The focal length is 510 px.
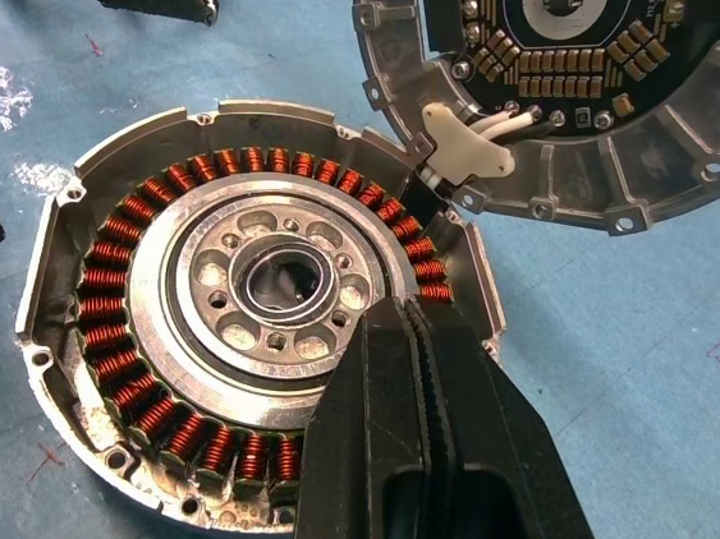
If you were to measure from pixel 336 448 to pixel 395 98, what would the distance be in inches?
3.57

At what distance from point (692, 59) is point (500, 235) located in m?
0.085

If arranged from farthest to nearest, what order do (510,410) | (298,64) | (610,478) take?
(298,64), (610,478), (510,410)

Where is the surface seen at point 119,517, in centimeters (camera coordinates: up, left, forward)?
(-5.2, 5.0, 10.6)

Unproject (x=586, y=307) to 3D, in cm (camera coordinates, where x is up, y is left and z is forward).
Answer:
(-1.2, -7.2, 16.5)

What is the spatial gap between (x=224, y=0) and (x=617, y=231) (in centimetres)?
17.3

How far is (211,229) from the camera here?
0.355 feet

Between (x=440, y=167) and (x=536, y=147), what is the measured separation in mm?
23

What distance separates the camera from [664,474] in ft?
0.472

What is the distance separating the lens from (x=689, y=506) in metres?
0.141

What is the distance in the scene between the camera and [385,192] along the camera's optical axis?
13.6cm

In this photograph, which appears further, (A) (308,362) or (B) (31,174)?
(B) (31,174)

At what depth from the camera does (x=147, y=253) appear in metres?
0.103

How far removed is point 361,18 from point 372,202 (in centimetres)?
4.3

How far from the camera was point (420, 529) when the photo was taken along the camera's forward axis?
6.3 centimetres

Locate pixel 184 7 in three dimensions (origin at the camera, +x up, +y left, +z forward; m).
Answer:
(0.063, 0.042, 0.119)

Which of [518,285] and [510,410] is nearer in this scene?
[510,410]

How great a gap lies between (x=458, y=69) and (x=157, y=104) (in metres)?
0.101

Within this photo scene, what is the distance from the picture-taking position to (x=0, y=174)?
138 mm

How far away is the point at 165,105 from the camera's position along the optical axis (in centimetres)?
16.4

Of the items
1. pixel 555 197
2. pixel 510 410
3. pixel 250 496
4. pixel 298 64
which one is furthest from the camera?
pixel 298 64

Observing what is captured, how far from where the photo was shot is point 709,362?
167mm

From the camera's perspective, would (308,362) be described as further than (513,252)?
No
